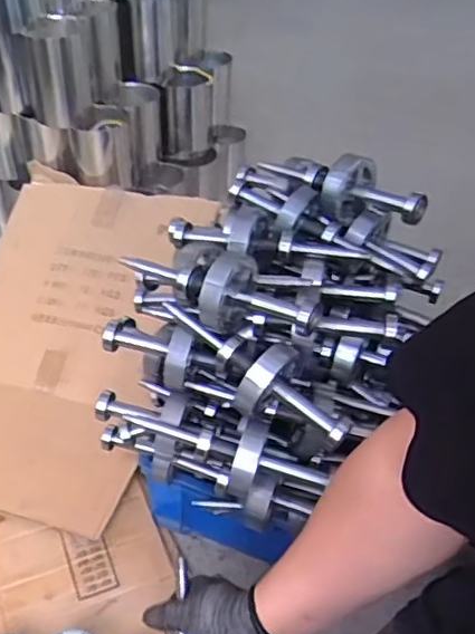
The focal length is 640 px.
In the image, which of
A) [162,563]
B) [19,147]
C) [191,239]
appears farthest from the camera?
[19,147]

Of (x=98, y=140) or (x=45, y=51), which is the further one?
(x=98, y=140)

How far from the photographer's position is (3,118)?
1290mm

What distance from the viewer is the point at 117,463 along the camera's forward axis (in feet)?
3.15

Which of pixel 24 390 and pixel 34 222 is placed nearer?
pixel 24 390

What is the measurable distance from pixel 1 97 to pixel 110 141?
23.6 cm

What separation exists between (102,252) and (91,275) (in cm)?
4.8

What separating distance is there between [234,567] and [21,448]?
377 millimetres

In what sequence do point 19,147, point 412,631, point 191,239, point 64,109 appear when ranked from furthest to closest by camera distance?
point 19,147 > point 64,109 > point 191,239 > point 412,631

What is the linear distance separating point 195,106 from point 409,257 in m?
0.81

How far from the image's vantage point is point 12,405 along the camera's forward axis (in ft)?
3.48

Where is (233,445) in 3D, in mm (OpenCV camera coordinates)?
(-5, 129, 634)

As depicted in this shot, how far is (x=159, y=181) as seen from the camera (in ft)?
4.84

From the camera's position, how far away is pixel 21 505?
907 mm

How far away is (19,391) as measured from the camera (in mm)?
1084

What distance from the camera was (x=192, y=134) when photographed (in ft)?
4.97

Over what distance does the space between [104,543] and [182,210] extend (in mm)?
626

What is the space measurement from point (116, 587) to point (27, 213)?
754 millimetres

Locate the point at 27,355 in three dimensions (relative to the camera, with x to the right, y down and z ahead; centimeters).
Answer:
(-37.5, 6.9, 110.8)

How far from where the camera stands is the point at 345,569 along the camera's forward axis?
51.0cm

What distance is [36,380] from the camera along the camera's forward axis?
109.1 cm

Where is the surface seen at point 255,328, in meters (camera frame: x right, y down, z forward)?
(0.017, 0.013, 0.656)

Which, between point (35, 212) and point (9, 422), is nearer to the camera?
point (9, 422)
